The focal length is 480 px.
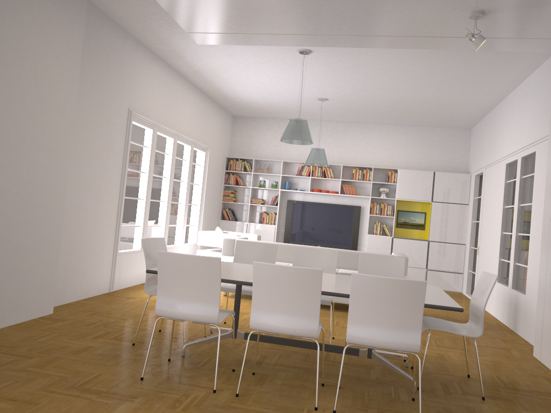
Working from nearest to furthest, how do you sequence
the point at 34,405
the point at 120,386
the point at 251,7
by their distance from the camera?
1. the point at 34,405
2. the point at 120,386
3. the point at 251,7

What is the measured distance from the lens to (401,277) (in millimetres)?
4936

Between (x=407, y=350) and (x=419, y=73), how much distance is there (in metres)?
4.96

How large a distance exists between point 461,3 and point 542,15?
786 millimetres

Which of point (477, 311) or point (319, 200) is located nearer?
point (477, 311)

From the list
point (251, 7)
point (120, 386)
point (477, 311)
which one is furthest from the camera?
point (251, 7)

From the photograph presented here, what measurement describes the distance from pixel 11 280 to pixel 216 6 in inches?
131

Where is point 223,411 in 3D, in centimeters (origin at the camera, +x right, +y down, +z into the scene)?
(-32, 134, 298)

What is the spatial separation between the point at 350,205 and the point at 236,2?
21.5 ft

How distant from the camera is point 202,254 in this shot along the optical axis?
333 inches

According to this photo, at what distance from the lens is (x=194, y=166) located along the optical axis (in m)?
9.28

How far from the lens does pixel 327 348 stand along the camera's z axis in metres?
4.09

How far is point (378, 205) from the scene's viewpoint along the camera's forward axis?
1032 cm

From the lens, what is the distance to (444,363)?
4.51 meters

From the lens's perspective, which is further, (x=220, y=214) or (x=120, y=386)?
(x=220, y=214)

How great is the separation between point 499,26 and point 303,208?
656 cm

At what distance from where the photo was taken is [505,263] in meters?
7.16

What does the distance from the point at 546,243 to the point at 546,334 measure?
3.07 ft

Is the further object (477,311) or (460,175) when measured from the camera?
(460,175)

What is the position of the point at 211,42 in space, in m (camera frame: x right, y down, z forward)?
(-0.80, -1.93, 5.95)

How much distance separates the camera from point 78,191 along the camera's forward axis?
18.3ft

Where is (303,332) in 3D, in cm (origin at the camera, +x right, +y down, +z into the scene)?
(19, 91, 319)

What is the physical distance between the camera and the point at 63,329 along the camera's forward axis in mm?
4469
